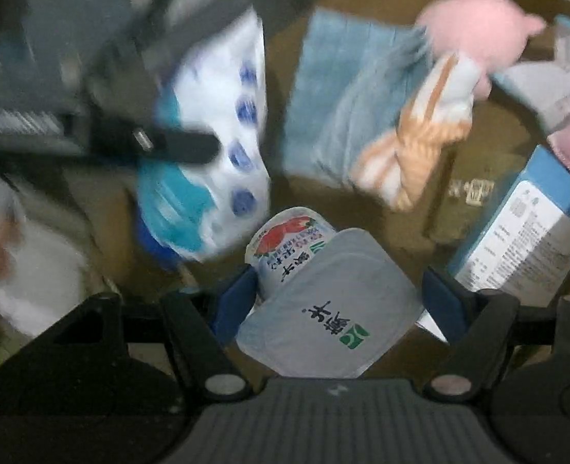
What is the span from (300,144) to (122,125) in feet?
0.652

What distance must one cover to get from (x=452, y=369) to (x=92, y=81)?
2.438 metres

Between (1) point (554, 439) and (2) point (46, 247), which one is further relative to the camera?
(2) point (46, 247)

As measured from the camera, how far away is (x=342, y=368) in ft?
0.395

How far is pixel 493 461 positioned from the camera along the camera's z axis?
1.54 inches

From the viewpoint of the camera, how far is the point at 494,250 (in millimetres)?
221

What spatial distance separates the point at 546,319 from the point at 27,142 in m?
0.177

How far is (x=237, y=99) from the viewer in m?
0.182

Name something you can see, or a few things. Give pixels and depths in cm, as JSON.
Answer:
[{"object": "pouch", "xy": [327, 310], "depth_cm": 12.1}]

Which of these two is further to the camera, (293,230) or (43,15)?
(43,15)

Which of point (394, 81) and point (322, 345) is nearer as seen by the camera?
point (322, 345)

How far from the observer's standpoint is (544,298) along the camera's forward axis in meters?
0.211

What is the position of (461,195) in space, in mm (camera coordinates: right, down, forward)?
(133, -25, 268)

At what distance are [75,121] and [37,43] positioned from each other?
227.6 cm

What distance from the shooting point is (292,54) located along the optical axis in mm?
296

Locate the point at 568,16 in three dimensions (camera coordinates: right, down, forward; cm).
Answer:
(25.2, -19.0, 23.5)

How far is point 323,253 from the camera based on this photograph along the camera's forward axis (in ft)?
0.405

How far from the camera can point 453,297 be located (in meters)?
0.103
